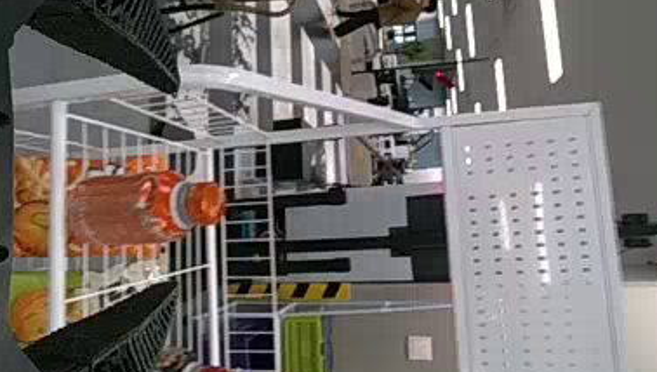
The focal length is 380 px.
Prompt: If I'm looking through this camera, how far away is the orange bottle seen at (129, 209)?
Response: Approximately 12.3 inches

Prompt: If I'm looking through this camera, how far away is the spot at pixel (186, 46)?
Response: Approximately 83.3 inches

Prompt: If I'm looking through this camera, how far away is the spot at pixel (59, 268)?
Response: Approximately 12.5 inches

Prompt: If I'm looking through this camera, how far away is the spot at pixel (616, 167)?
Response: Approximately 109.2 inches

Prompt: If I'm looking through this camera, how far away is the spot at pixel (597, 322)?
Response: Approximately 17.4 inches

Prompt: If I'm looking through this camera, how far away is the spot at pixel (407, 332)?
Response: Approximately 80.1 inches

